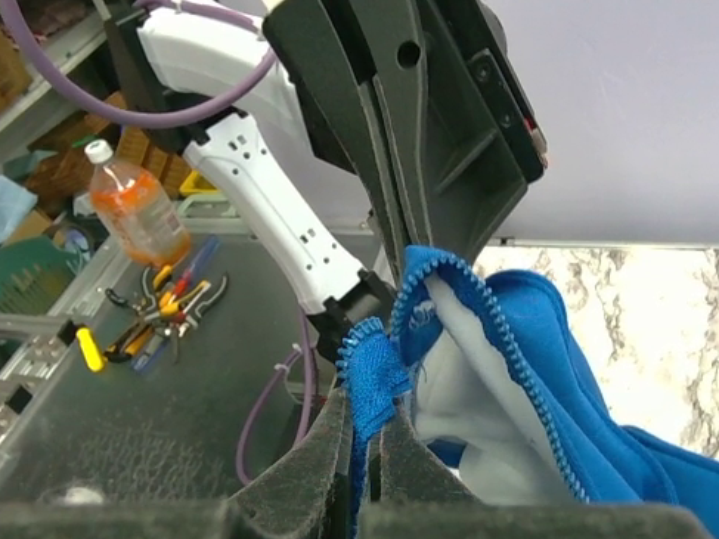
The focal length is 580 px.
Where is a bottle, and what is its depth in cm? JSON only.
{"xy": [133, 207], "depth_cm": 81.3}
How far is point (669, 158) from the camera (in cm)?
68.9
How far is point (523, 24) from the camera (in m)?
0.615
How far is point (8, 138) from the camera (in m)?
2.342
